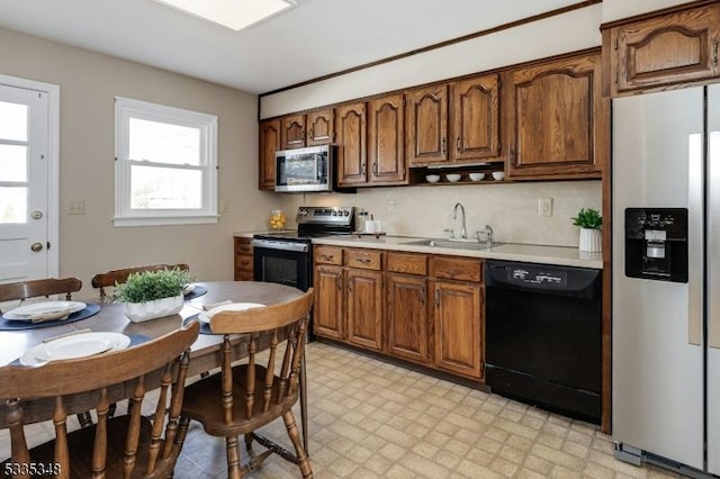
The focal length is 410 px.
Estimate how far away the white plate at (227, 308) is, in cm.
171.6
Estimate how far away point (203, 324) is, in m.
1.55
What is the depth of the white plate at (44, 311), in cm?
171.0
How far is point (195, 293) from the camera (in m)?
2.08
